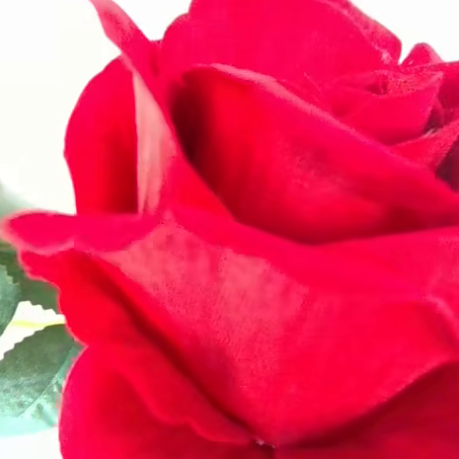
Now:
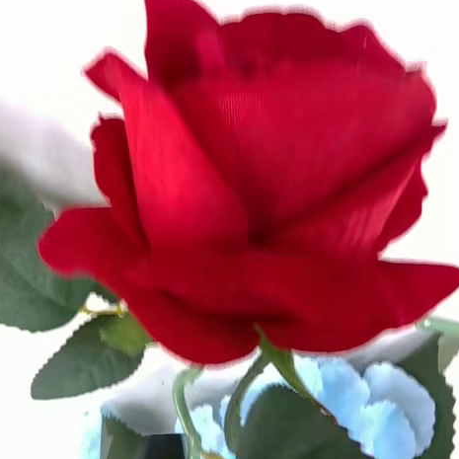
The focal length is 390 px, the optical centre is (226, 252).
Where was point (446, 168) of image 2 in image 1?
out of view
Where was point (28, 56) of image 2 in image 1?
out of view
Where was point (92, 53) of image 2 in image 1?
out of view
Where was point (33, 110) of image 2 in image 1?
out of view
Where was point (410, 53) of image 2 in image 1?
out of view
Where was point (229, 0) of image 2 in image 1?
out of view
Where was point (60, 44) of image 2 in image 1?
out of view
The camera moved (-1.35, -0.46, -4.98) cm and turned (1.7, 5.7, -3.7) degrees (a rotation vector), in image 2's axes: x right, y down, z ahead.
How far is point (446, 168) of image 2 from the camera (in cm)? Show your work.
Same point in image 1: out of view, so can't triangulate
Depth ≈ 11.9 cm
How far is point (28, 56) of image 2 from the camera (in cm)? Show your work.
Same point in image 1: out of view, so can't triangulate
Depth ≈ 11.0 cm
